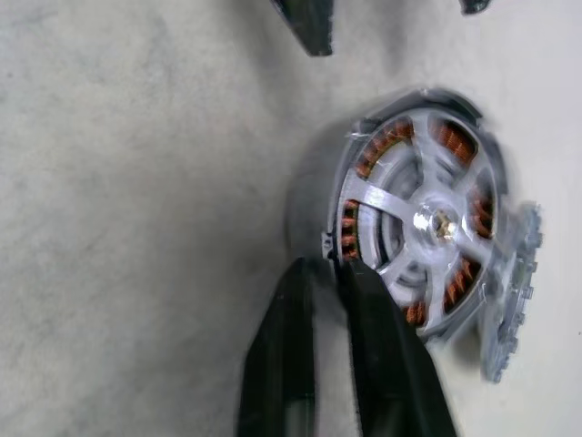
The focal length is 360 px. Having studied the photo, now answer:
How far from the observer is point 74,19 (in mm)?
84

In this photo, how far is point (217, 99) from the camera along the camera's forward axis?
10.3 centimetres

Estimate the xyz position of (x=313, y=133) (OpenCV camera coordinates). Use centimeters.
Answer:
(0.9, -2.8, 12.1)

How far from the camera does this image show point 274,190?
0.369ft

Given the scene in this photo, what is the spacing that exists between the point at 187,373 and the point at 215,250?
3.4 centimetres

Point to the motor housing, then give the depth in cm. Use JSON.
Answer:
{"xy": [307, 205], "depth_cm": 10.7}

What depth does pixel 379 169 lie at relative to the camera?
0.342ft

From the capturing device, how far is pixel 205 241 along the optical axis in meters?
0.101

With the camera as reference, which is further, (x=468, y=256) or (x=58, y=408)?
(x=468, y=256)

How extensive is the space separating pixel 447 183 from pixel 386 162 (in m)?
0.026

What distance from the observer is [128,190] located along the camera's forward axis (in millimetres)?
90

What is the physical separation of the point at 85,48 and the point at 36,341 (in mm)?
69

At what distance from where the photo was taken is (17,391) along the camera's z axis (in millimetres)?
78

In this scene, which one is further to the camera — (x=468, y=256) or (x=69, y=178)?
(x=468, y=256)

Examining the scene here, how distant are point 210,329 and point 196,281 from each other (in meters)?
0.014

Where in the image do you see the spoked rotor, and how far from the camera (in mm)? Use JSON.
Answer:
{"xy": [428, 218], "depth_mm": 110}

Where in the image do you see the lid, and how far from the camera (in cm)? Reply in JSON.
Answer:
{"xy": [514, 290], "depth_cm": 15.6}

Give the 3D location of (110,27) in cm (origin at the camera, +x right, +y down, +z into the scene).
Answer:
(-4.4, -4.7, 8.8)

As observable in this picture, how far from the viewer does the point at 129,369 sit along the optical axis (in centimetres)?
9.0
